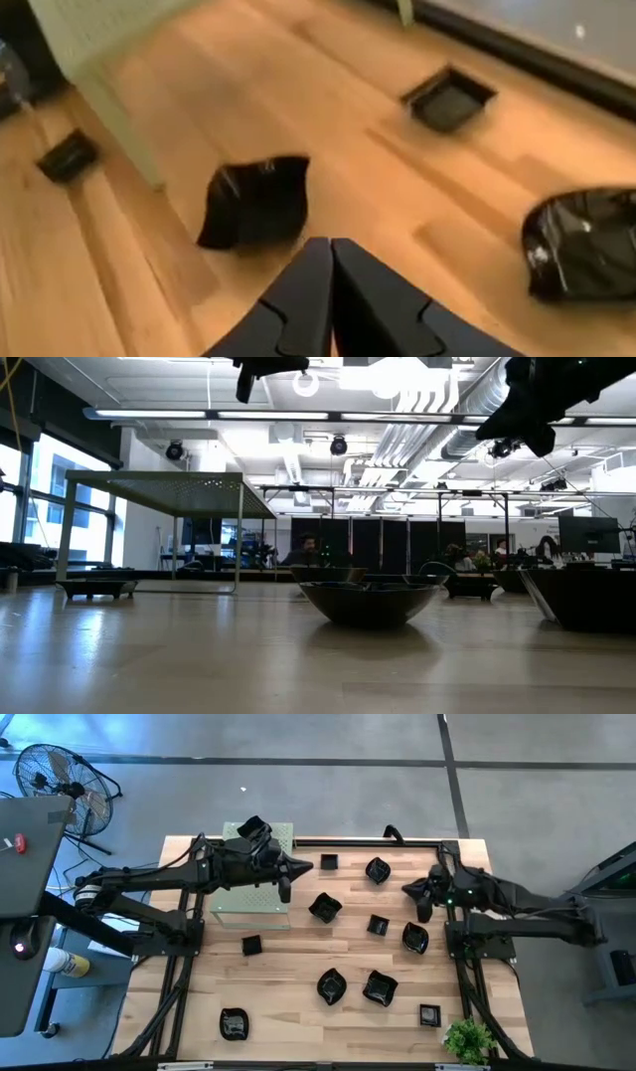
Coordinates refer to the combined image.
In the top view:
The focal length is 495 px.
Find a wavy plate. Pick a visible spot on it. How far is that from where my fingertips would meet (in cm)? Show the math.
Where the fingertips would meet: pixel (337, 255), depth ≈ 10.9 cm
Wavy plate: pixel (255, 202), depth ≈ 41.2 cm
Forward = object depth − fingertip depth = 41.2 − 10.9 = 30.3 cm
Right of the fingertips ≈ -3.9 cm
Down from the fingertips ≈ 0.7 cm
Distance = √(forward² + right² + down²) = √(30.3² + (-3.9)² + 0.7²) = 30.6 cm
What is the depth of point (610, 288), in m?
0.277
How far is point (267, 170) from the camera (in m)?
0.413
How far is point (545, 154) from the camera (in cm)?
37.3
